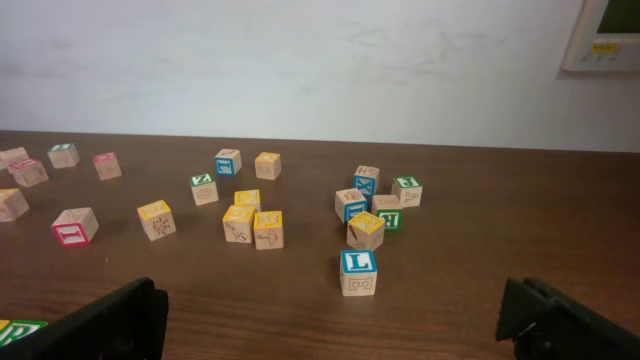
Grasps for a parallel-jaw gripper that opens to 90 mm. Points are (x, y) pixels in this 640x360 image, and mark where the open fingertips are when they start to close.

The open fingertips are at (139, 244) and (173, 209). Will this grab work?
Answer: Yes

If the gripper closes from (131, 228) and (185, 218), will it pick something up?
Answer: Yes

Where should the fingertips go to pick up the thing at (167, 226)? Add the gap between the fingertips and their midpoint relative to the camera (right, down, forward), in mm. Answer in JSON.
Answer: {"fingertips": [[134, 234], [180, 217]], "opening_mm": 53, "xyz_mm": [-191, 56, 388]}

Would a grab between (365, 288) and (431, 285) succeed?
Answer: No

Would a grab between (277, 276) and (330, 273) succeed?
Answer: No

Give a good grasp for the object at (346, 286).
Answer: [[329, 279], [383, 279]]

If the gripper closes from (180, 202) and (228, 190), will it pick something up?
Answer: Yes

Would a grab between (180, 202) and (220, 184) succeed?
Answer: Yes

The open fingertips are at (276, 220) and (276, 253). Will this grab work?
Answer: Yes

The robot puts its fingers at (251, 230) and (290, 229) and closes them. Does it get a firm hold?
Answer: No

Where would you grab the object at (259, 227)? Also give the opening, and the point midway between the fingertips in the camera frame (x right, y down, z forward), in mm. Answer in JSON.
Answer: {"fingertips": [[260, 257], [292, 222]], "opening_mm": 68, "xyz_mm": [-45, 68, 368]}

